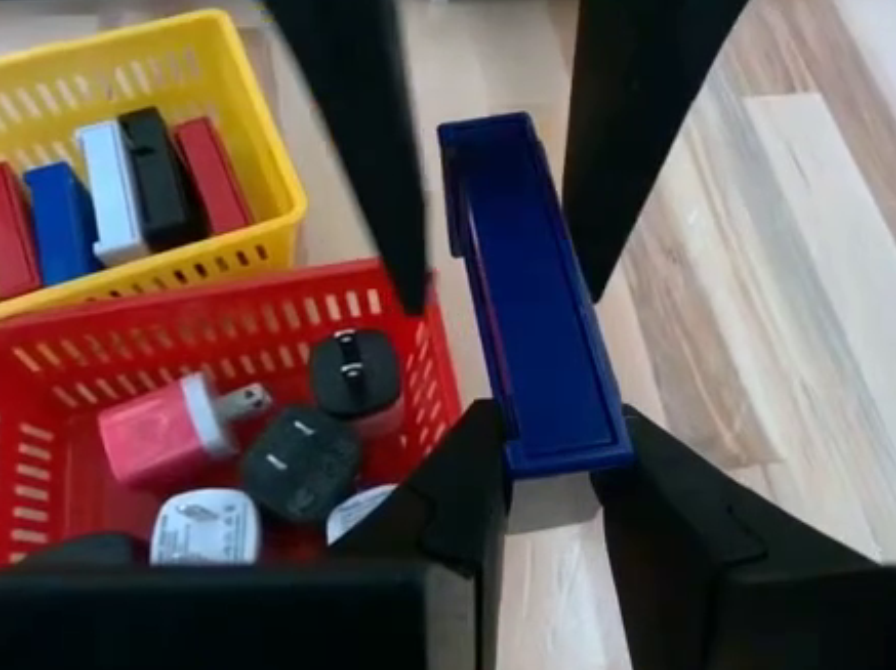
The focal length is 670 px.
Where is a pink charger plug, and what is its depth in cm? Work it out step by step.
Pixel: (165, 433)
Edge pixels: (170, 384), (204, 466)
Apparent size = √((204 - 170)² + (466 - 384)²) = 89 px
Actual size ≈ 2.9 cm
Distance = focal length × actual size / apparent size = 670 × 2.9 / 89 = 21.8 cm
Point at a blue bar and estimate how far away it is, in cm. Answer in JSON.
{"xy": [542, 343], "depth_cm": 9.0}
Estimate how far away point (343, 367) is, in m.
0.221
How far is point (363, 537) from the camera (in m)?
0.063
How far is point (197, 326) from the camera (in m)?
0.221
